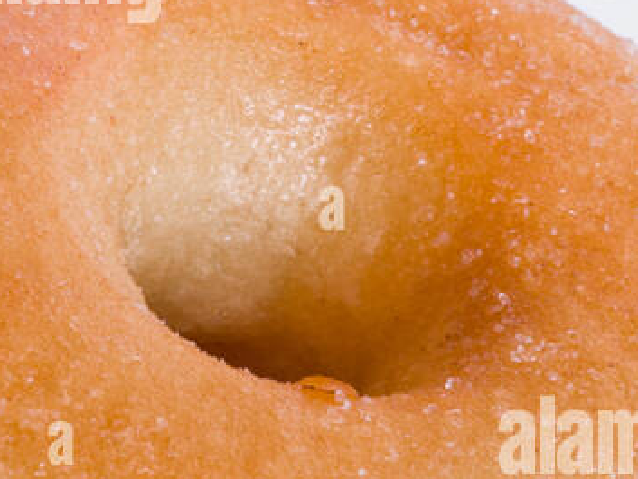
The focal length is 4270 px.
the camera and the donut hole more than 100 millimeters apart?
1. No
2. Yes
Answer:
2
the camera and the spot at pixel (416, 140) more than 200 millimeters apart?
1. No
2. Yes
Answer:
2
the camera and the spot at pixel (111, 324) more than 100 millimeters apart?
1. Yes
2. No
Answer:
1
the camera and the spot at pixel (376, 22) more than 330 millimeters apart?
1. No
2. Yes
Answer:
1
